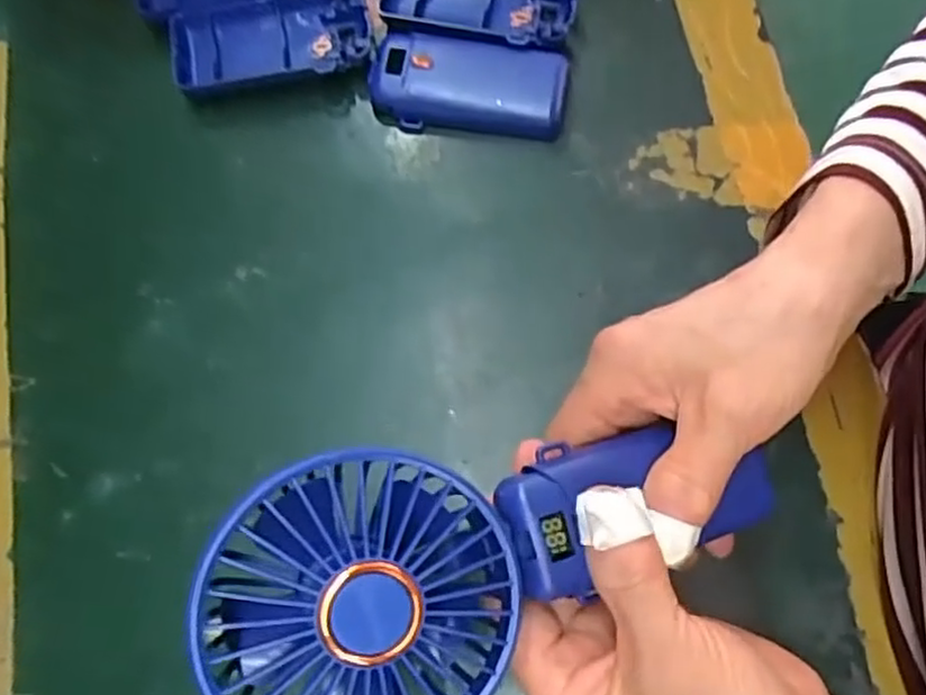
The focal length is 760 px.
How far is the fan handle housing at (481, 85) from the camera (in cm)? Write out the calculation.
Edges: (368, 75), (566, 100)
Actual size: about 9.7 cm
Size in the image = sqrt((566 - 368)^2 + (100 - 75)^2) = 200 px
Distance from the camera = focal length * actual size / size in the image = 760 * 9.7 / 200 = 36.9 cm
